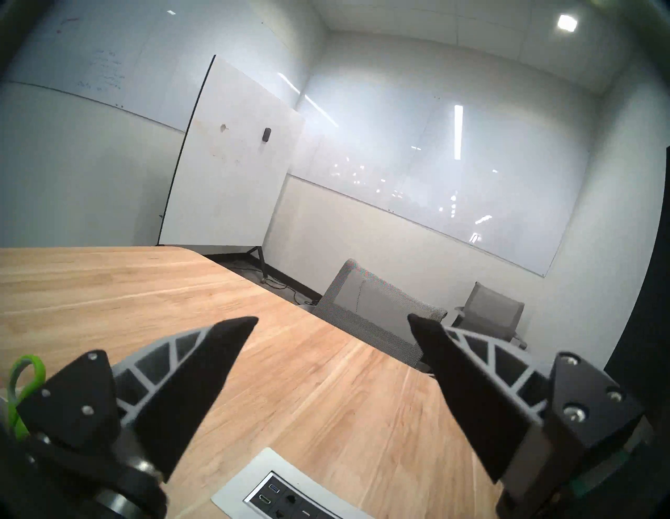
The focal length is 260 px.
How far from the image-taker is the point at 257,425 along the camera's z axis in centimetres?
37.8

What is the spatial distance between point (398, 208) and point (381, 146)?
0.638 meters

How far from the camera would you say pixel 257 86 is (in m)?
2.006

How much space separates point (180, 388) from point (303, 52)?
336.4cm

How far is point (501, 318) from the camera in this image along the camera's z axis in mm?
1906

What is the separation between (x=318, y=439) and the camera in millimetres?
396

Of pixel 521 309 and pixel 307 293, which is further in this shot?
pixel 307 293

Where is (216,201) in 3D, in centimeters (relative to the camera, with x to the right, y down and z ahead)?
(-102.5, -46.0, 218.2)

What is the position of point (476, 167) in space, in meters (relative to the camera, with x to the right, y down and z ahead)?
(1.236, -0.737, 2.071)

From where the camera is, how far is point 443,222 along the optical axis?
2195mm

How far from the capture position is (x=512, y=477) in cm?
4.8

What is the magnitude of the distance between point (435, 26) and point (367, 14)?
2.300 feet

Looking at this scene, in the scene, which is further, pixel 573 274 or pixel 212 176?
pixel 212 176

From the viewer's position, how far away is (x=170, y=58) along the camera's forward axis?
155.6 centimetres

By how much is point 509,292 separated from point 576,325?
0.617m

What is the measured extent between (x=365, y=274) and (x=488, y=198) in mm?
1652

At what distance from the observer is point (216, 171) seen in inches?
81.25

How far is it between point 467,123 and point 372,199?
3.569 ft

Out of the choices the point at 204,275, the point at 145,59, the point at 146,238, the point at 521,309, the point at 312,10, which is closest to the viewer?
the point at 204,275

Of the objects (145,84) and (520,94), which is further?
(520,94)

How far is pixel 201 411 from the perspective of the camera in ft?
0.244

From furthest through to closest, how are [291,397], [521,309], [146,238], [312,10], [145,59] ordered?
1. [312,10]
2. [146,238]
3. [521,309]
4. [145,59]
5. [291,397]

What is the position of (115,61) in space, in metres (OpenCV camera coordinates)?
(-1.420, -1.250, 1.245)
